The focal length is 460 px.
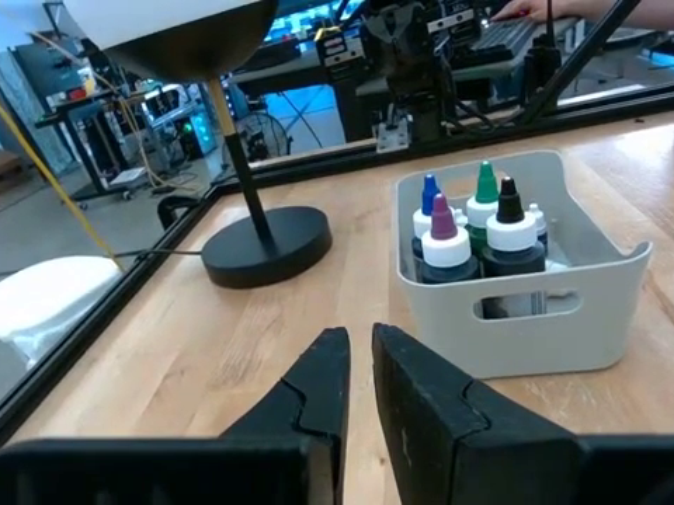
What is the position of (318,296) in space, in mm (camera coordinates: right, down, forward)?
(-19, 42, 434)

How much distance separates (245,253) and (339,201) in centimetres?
19.3

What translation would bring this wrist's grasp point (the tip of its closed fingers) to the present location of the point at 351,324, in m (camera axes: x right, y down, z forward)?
(0.007, 0.041, 0.274)

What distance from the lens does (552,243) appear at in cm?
40.8

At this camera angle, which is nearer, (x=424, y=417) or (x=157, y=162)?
(x=424, y=417)

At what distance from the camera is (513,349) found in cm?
28.0

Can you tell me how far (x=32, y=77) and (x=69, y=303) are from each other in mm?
3904

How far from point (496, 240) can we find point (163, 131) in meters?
4.673

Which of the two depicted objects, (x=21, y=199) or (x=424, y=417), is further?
(x=21, y=199)

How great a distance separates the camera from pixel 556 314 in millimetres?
262

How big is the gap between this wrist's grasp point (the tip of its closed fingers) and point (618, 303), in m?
0.209

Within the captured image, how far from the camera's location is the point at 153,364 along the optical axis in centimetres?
39.5

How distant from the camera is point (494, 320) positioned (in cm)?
26.7

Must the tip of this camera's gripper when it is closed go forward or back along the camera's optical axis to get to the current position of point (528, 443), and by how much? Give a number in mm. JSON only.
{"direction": "back", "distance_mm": 65}

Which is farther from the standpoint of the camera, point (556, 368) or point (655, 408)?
point (556, 368)

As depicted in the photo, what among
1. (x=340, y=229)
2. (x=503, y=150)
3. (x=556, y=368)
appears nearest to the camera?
(x=556, y=368)

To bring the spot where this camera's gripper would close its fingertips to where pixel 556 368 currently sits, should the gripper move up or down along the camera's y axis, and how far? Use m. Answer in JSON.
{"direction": "down", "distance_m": 0.051}

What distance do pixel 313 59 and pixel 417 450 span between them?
4.123ft

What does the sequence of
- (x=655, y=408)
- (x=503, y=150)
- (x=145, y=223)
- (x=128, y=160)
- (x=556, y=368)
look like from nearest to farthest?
(x=655, y=408) < (x=556, y=368) < (x=503, y=150) < (x=145, y=223) < (x=128, y=160)

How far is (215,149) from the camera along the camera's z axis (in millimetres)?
4570

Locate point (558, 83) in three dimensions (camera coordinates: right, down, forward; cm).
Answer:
(32.2, -24.7, 68.0)

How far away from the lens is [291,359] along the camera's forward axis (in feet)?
1.180

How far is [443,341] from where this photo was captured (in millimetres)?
281

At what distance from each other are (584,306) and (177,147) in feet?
15.482

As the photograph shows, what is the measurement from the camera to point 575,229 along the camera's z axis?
0.375 meters

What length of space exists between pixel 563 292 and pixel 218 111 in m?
0.350

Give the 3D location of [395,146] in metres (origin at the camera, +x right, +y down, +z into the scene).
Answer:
(0.092, -0.170, 0.738)
